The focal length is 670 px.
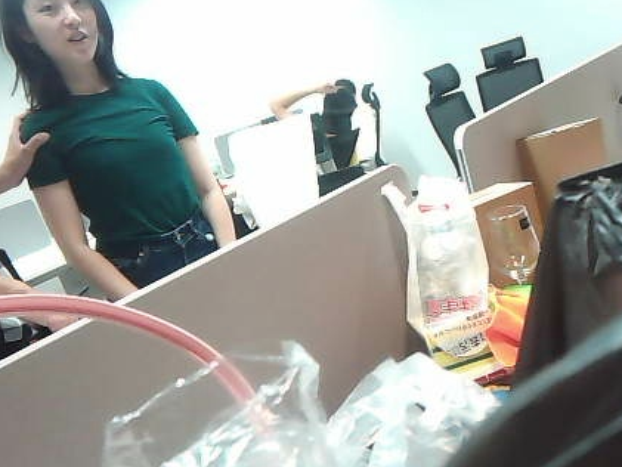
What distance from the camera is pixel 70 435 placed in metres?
0.60

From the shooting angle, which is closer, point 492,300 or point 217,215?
point 492,300

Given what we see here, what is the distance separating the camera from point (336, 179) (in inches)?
83.23

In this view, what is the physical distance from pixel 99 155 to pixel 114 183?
0.223 feet

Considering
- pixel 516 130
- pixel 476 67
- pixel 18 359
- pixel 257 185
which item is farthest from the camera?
pixel 476 67

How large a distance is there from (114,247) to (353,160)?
2.49 meters

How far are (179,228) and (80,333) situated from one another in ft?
3.28

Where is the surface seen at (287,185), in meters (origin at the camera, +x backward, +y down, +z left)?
(-1.958, -0.138, 0.067)

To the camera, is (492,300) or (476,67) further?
(476,67)

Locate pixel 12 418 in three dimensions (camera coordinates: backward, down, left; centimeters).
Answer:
(-56.6, 15.3, 24.5)

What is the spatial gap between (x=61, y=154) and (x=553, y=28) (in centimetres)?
362.6

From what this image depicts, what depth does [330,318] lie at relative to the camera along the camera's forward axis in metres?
0.87

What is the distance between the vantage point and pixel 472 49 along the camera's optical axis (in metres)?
4.65

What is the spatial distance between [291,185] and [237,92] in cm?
361.3

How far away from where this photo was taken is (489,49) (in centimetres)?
436.5

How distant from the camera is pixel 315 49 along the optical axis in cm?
540.7

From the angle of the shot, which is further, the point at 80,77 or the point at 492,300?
the point at 80,77

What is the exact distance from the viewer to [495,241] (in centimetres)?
101.4

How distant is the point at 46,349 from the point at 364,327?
0.45 m

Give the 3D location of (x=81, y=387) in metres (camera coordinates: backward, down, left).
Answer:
(-0.611, 0.139, 0.204)

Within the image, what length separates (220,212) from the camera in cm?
172.5

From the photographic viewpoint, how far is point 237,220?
6.542ft

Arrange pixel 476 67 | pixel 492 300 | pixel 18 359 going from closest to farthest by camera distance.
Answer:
pixel 18 359
pixel 492 300
pixel 476 67
